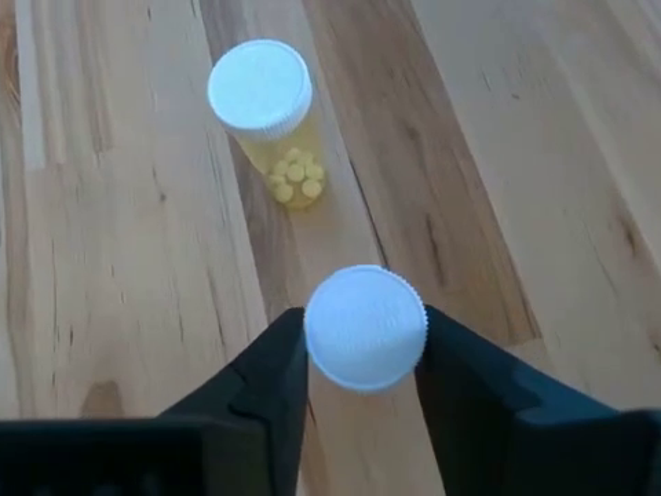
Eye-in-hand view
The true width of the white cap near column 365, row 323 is 2.6 cm.
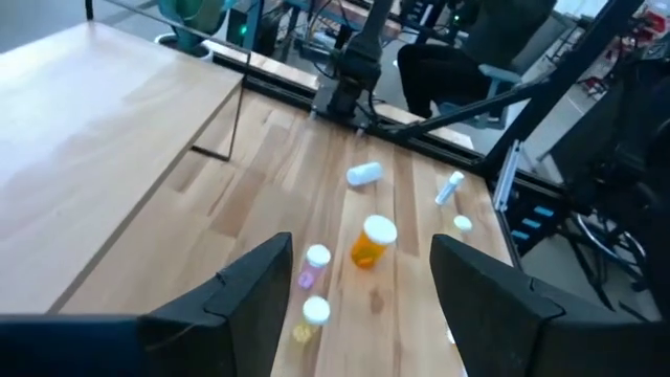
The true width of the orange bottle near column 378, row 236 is 4.1 cm.
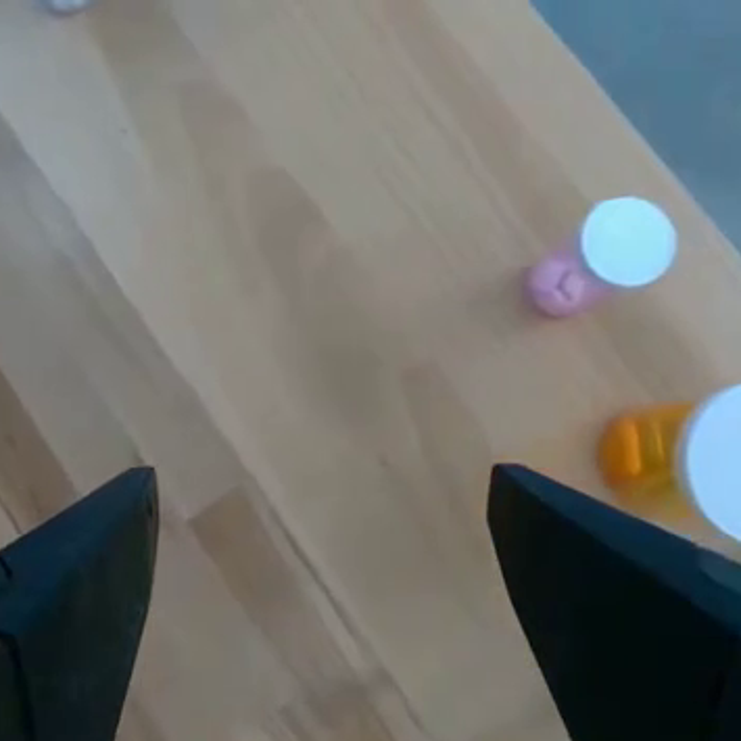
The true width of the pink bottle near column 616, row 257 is 2.2 cm.
